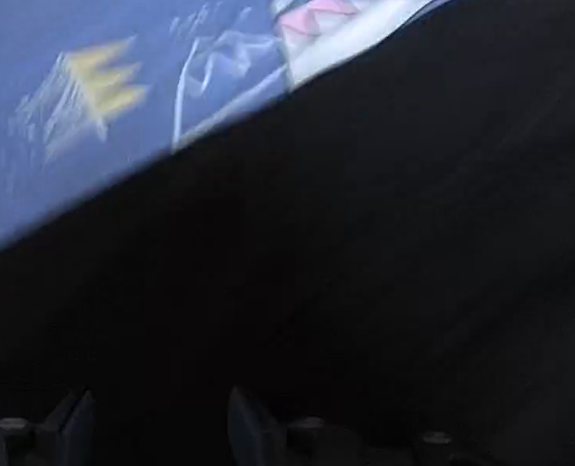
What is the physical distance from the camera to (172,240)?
0.24 meters

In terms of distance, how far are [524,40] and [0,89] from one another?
0.39 metres

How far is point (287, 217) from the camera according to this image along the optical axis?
227mm

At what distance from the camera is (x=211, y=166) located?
26.2 centimetres

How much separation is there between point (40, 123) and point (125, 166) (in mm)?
113

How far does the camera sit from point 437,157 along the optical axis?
0.22m

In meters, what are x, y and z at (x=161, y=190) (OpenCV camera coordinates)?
(-0.057, -0.019, 0.263)

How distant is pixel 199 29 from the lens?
35.6 centimetres

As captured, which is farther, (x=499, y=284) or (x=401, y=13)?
(x=401, y=13)

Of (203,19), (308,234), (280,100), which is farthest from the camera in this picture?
(203,19)

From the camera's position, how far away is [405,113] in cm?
24.2

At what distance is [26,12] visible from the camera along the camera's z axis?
1.740 feet

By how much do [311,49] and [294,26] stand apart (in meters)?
0.03

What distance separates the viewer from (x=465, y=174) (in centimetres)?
21.1

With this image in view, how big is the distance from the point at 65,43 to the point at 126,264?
0.27 m

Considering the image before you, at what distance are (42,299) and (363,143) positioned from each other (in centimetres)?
15.5

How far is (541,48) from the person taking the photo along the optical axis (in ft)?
0.79

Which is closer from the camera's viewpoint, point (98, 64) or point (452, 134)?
point (452, 134)

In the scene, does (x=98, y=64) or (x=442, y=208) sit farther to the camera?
(x=98, y=64)

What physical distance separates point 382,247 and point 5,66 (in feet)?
1.32

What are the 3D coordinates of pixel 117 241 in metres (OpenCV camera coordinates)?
(-0.075, 0.004, 0.252)

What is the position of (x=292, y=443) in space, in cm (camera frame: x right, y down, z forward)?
(0.2, 3.5, 9.6)

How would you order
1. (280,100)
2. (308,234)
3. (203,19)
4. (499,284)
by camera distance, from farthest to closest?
(203,19) → (280,100) → (308,234) → (499,284)
